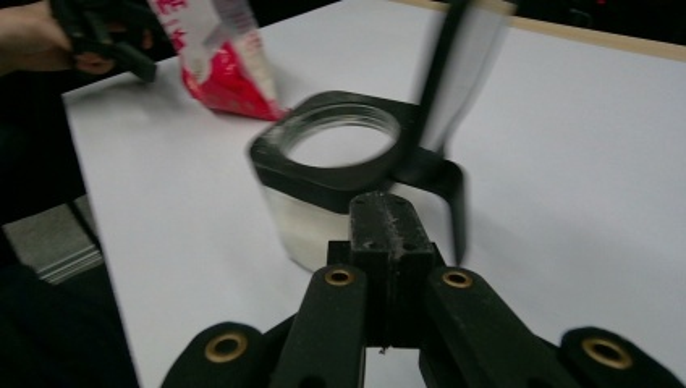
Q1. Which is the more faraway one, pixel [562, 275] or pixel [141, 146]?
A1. pixel [141, 146]

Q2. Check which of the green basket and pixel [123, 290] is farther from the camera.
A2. no green basket in this image

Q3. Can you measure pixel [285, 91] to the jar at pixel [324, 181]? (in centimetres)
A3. 28.4

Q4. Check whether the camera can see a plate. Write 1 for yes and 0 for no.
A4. 0

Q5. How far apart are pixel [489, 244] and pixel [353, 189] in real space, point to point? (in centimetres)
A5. 11.5

